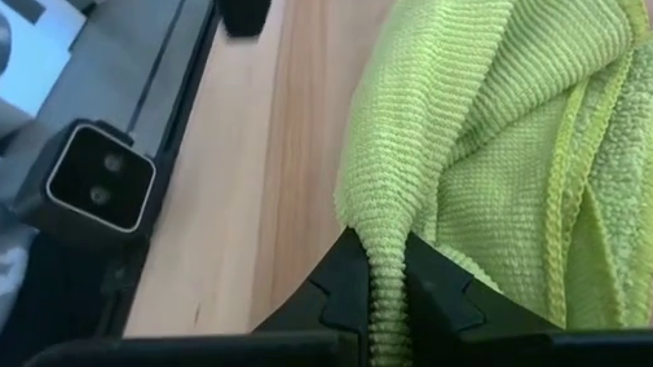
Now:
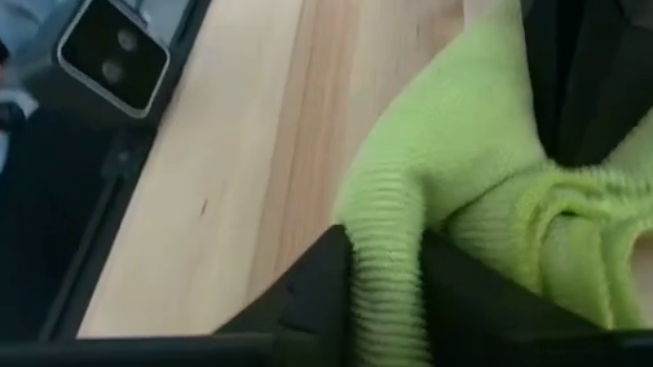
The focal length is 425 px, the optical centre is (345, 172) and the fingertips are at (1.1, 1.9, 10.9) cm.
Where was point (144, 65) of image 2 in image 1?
[131, 183]
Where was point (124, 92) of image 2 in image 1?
[114, 212]
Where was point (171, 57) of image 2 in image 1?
[157, 169]
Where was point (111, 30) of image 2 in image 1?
[98, 156]
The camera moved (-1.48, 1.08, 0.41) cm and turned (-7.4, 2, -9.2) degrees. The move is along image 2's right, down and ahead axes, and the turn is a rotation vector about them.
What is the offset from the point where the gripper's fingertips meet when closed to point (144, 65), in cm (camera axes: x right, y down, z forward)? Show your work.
Match in image 1: (131, 183)
Lens distortion: small
Without the rotation = (131, 183) rotated by (7.4, -2, 9.2) degrees = (115, 91)
Parallax in x = 115 − 144 = -29 px
Pixels from centre = 115 − 345 = -230 px
Depth = (focal length × move right − pixels from centre × move ahead) / parallax = (425 × (-1.48) − (-230) × 0.41) / (-29) = (-629 − (-94.3)) / (-29) = -534.7 / (-29) = 18.4 cm
Right of the camera = (x − centre x) × depth / focal length = (144 − 345) × 18.4 / 425 = -8.7 cm
Down from the camera = (y − centre y) × depth / focal length = (65 − 172) × 18.4 / 425 = -4.6 cm
Offset = (right, down, depth) − fingertips = (-8.7, -4.6, 18.4) − (1.1, 1.9, 10.9) = (-9.8, -6.5, 7.5) cm
Between the fingers? no
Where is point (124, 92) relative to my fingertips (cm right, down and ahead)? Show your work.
Match in image 1: (114, 212)
Lens distortion: small
Without the rotation = (114, 212) rotated by (7.4, -2, 9.2) degrees = (95, 118)
Parallax in x = 95 − 124 = -29 px
Pixels from centre = 95 − 345 = -250 px
Depth = (focal length × move right − pixels from centre × move ahead) / parallax = (425 × (-1.48) − (-250) × 0.41) / (-29) = (-629 − (-102.5)) / (-29) = -526.5 / (-29) = 18.2 cm
Right of the camera = (x − centre x) × depth / focal length = (124 − 345) × 18.2 / 425 = -9.5 cm
Down from the camera = (y − centre y) × depth / focal length = (92 − 172) × 18.2 / 425 = -3.4 cm
Offset = (right, down, depth) − fingertips = (-9.5, -3.4, 18.2) − (1.1, 1.9, 10.9) = (-10.6, -5.3, 7.3) cm
Between the fingers? no
